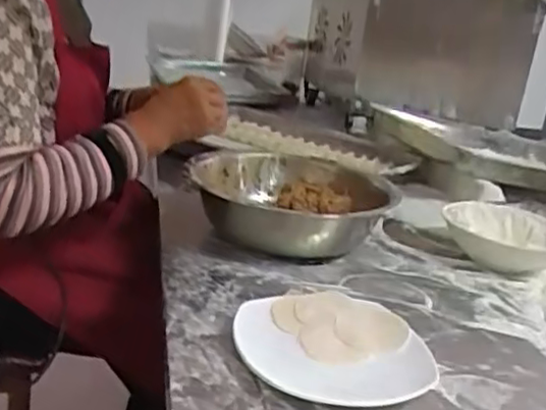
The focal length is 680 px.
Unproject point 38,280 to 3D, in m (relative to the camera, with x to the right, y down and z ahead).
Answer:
(-0.292, 0.094, 0.836)

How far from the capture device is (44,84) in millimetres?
792

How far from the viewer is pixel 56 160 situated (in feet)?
2.407

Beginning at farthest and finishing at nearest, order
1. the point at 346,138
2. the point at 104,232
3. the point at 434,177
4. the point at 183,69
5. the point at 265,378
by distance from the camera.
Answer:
the point at 183,69 > the point at 346,138 > the point at 434,177 > the point at 104,232 > the point at 265,378

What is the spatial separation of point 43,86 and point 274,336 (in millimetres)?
404

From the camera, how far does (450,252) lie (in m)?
0.940

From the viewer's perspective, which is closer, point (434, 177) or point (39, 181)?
point (39, 181)

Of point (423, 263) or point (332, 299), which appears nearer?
point (332, 299)

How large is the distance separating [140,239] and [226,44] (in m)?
1.325

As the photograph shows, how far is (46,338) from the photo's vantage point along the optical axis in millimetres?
856

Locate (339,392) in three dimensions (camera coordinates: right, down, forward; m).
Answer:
(0.055, 0.155, 0.567)

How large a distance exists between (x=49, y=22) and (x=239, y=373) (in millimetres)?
472

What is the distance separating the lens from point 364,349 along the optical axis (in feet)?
2.102

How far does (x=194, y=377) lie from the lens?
0.588 metres

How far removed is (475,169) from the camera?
1.147 meters

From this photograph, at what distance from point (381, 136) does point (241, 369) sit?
32.79 inches

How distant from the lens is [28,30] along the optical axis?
2.398 ft

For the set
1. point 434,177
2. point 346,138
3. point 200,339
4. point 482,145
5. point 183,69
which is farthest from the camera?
point 183,69

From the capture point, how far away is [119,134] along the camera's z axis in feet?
2.678

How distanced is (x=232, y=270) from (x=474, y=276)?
0.321 m

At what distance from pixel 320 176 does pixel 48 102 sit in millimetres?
418

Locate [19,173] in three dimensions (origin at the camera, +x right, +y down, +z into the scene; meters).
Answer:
(-0.266, -0.033, 0.707)

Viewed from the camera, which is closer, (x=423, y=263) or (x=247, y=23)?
(x=423, y=263)
